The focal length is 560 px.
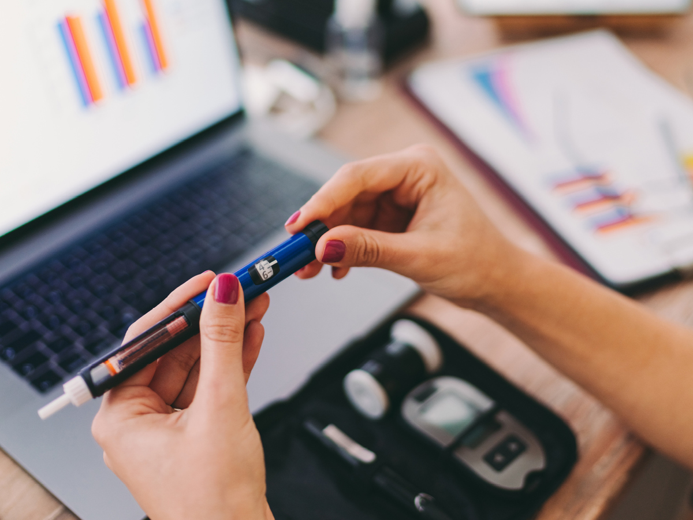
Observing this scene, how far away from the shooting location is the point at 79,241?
2.08 feet

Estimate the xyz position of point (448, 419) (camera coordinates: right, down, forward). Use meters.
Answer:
(0.09, 0.14, 0.47)

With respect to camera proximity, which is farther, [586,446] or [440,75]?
[440,75]

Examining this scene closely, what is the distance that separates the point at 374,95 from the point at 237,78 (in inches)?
9.4

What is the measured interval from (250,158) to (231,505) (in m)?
0.49

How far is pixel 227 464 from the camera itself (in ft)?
1.12

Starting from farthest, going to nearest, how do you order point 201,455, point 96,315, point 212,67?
point 212,67, point 96,315, point 201,455

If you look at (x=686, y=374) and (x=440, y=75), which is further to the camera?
(x=440, y=75)

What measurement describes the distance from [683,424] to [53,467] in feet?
1.75

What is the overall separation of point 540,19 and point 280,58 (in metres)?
0.45

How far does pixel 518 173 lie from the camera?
0.73 m

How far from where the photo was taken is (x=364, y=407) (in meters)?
0.49

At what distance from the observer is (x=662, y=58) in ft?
3.13

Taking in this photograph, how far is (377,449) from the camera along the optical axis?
0.47m

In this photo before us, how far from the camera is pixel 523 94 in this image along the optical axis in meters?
0.84

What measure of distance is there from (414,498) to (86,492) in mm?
254

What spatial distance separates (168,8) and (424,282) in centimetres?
42

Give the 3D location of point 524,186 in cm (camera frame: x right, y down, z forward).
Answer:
(23, -9, 71)

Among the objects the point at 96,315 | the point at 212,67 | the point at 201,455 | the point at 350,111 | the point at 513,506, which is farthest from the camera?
the point at 350,111

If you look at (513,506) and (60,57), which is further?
(60,57)

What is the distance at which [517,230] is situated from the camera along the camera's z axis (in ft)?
2.24

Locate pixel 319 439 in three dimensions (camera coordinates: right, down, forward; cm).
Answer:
(-2, 15, 46)

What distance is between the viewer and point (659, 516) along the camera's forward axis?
85cm
